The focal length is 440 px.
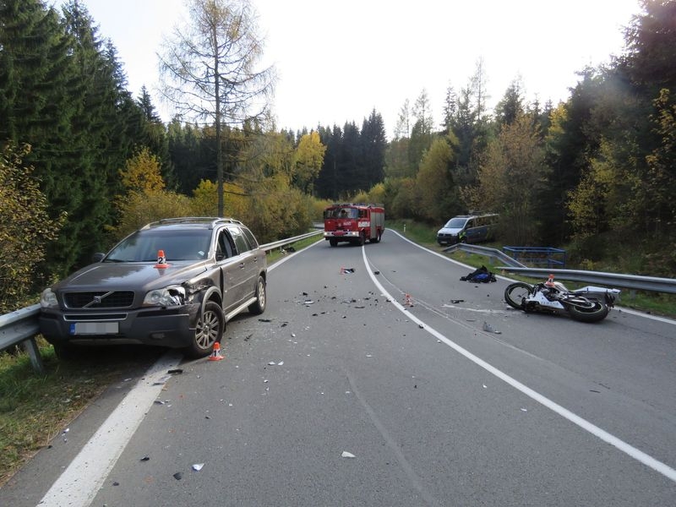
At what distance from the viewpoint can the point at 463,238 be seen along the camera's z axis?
100 ft

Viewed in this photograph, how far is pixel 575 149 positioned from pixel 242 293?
77.9ft

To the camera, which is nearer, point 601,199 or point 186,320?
point 186,320

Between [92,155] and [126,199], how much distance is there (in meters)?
3.85

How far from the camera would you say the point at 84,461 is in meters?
3.24

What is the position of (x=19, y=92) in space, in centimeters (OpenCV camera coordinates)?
(-1656, -838, 2297)

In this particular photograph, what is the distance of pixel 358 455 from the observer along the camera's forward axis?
331 centimetres

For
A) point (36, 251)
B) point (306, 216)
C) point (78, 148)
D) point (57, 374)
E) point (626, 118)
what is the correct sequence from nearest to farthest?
point (57, 374)
point (36, 251)
point (626, 118)
point (78, 148)
point (306, 216)

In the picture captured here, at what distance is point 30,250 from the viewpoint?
937 cm

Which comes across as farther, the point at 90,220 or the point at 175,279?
the point at 90,220

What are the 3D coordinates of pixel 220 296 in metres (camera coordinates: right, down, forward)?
(-1.69, 0.61, 6.32)

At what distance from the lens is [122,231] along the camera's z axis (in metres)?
27.1

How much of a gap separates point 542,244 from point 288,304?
21541 mm

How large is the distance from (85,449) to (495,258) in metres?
17.8

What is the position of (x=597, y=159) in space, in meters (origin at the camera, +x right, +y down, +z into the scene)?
(13.61, -4.94, 23.11)

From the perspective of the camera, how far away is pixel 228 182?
2312cm

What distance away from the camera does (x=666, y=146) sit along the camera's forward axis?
14.0 meters

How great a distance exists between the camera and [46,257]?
25.2 m

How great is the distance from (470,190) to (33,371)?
105ft

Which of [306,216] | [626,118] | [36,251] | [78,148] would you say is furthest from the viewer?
[306,216]

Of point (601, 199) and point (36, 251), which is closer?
point (36, 251)

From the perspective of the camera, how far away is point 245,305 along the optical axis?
25.9 feet

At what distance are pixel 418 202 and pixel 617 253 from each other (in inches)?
1424
